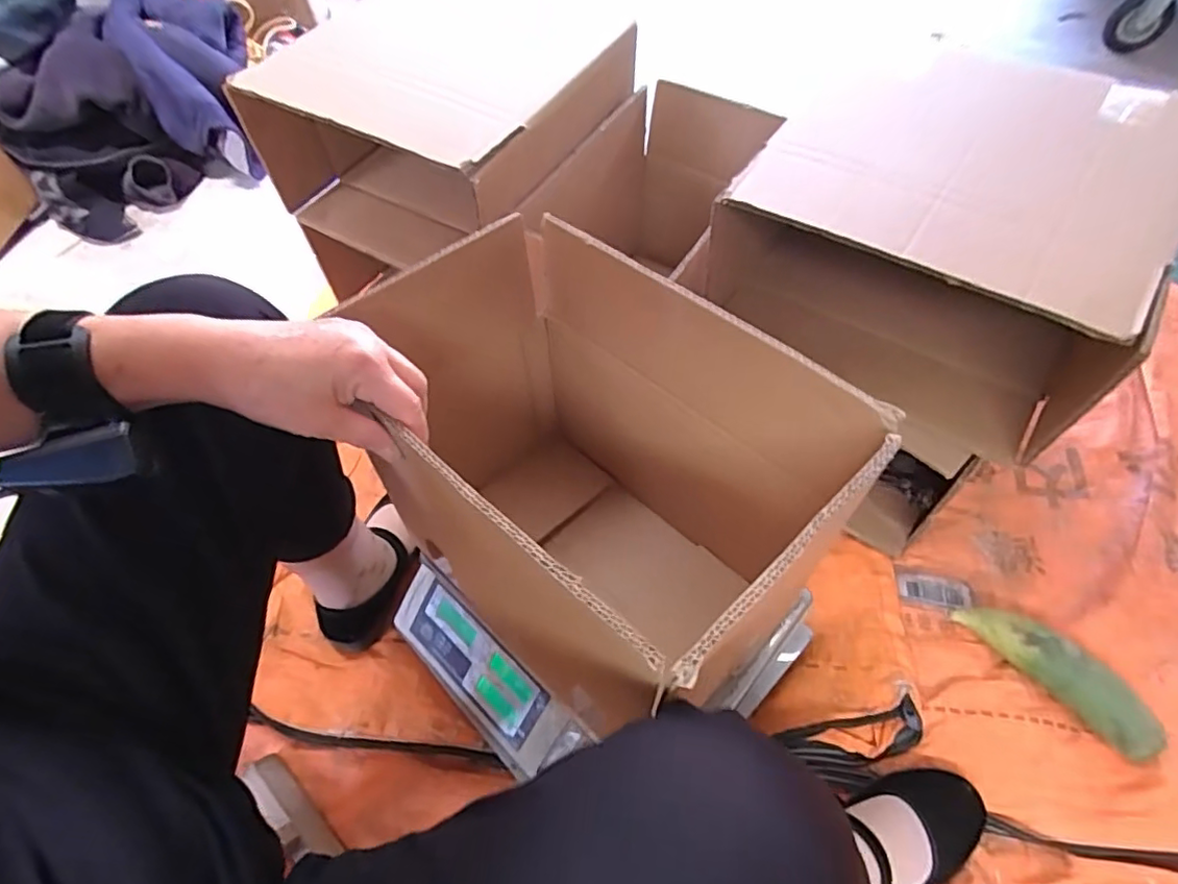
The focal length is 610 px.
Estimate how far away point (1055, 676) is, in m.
0.589
